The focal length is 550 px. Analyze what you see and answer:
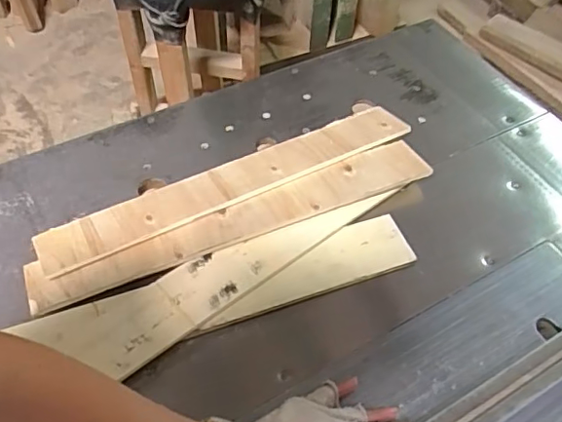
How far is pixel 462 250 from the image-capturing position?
0.688 metres

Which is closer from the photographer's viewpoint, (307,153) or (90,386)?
(90,386)

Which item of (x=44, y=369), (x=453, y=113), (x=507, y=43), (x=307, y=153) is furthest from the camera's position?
(x=507, y=43)

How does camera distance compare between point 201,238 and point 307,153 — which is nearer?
point 201,238

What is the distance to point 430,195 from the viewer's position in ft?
2.442

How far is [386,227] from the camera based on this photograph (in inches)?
27.26

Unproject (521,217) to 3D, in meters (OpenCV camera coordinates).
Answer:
(0.317, 0.009, 0.716)

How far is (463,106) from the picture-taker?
0.833 m

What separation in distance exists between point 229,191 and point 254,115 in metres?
0.157

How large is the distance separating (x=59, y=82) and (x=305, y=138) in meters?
1.320

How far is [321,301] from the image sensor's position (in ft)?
2.119

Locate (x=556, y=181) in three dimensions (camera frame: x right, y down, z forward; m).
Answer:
(0.381, -0.040, 0.748)

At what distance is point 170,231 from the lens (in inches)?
26.36

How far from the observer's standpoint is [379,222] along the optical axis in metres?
0.697

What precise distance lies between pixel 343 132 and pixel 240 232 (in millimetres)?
224

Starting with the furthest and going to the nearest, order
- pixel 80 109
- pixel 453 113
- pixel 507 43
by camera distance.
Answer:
pixel 80 109
pixel 507 43
pixel 453 113

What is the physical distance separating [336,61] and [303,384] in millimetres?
523

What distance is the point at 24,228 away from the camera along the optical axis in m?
0.696

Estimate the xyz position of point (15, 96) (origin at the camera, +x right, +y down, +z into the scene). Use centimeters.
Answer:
(-83.8, -35.9, 176.8)

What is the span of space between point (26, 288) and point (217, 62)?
2.753ft

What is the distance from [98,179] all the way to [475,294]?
503 millimetres

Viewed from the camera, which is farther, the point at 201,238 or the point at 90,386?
the point at 201,238

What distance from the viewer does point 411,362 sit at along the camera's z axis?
60.0 cm
